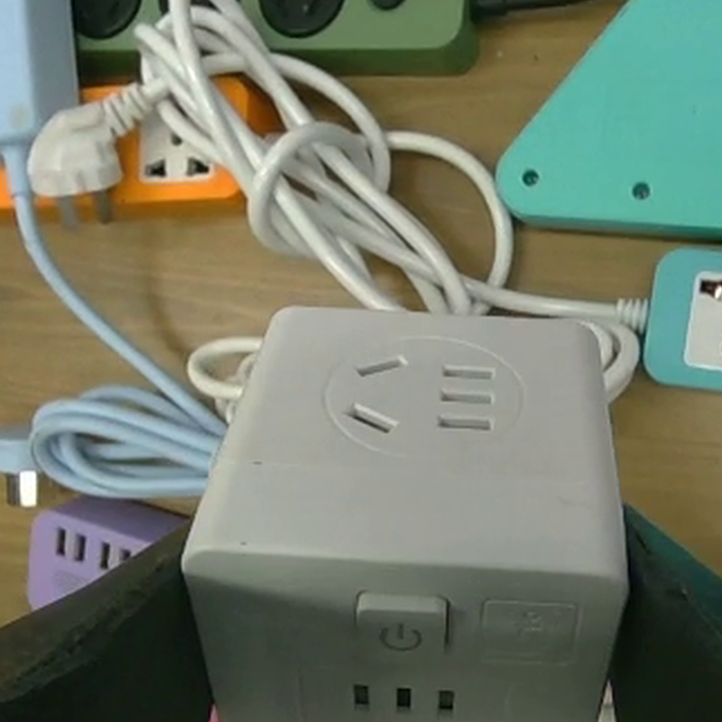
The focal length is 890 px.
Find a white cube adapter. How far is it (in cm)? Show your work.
Pixel: (404, 561)
Edge pixels: (190, 542), (624, 563)
Apparent span = sqrt((624 - 190)**2 + (563 - 542)**2) = 435 px
True span ~ 5.5 cm
Distance from the camera = focal length * true span / apparent span = 890 * 5.5 / 435 = 11.3 cm
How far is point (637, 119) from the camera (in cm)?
31.4
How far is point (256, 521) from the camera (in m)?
0.115
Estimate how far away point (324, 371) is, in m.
0.140
